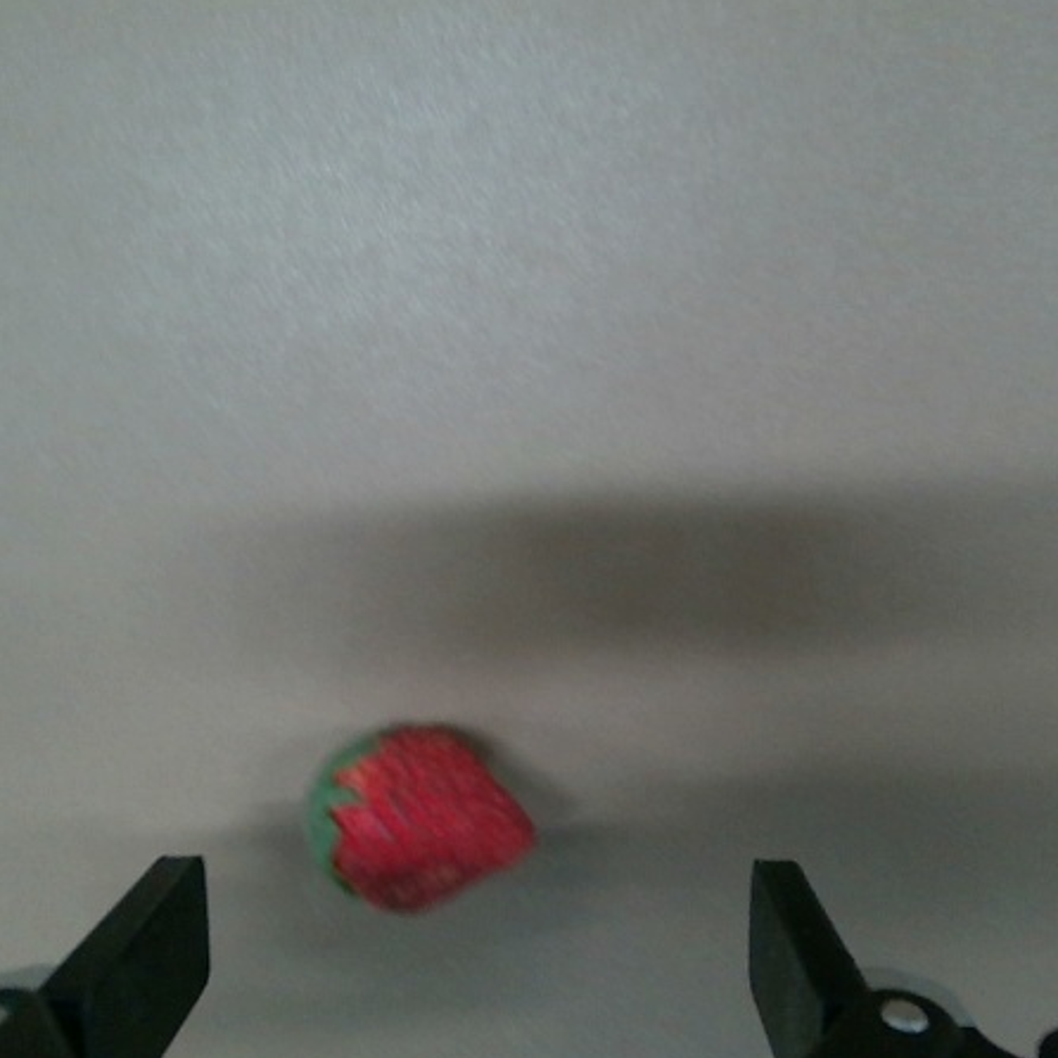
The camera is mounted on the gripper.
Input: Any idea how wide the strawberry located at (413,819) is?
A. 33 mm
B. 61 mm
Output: A
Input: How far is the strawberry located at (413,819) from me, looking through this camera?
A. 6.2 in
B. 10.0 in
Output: A
